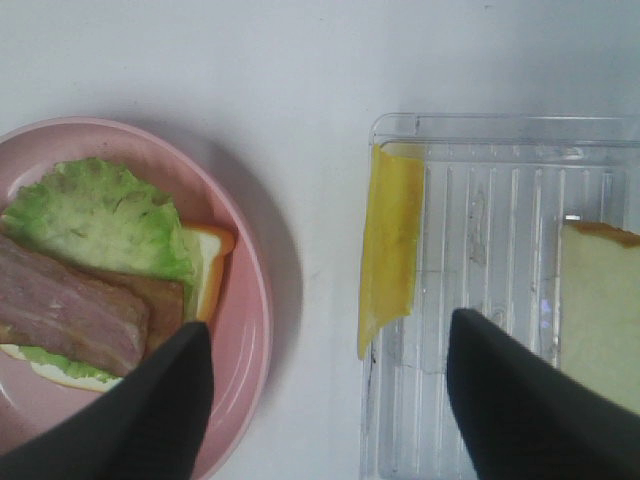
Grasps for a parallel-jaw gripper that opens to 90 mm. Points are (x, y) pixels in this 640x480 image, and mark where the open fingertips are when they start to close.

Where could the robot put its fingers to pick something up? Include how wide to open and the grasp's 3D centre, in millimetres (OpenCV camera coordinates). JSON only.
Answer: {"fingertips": [[330, 217], [429, 232]], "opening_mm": 46, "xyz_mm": [28, 2, 233]}

